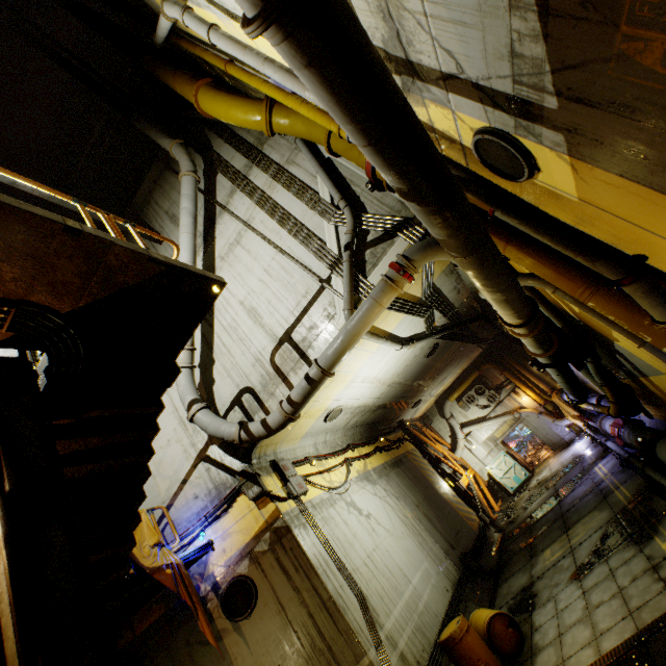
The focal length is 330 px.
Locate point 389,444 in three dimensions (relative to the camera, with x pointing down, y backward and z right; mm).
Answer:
(5532, -16469, 2805)

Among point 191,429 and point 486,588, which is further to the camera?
point 486,588

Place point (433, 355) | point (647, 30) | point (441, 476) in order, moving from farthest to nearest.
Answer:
point (441, 476), point (433, 355), point (647, 30)

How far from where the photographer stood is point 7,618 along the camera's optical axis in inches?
115

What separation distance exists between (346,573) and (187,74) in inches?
567

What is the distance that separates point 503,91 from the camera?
2.99 m

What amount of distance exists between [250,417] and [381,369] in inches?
193

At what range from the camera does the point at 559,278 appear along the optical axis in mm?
5492

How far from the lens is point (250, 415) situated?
9.38m

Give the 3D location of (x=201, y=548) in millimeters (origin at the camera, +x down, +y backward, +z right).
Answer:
(5155, -7949, -3142)

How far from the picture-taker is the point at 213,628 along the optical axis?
24.1 feet

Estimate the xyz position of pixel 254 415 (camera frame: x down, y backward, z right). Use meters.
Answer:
(2.31, -9.30, -2.20)

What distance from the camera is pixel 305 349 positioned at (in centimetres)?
877

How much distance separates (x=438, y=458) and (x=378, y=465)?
7632mm

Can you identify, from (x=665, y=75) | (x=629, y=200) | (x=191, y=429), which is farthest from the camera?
(x=191, y=429)

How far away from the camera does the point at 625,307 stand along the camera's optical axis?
4.94 meters

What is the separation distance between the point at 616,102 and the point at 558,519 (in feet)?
44.4

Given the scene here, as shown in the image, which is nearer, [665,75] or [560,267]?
[665,75]

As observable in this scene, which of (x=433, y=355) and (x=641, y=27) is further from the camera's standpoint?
(x=433, y=355)

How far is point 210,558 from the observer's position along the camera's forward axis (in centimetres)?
808

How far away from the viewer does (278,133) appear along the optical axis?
10094 millimetres

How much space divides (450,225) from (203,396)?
929 cm

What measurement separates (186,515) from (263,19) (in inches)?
393
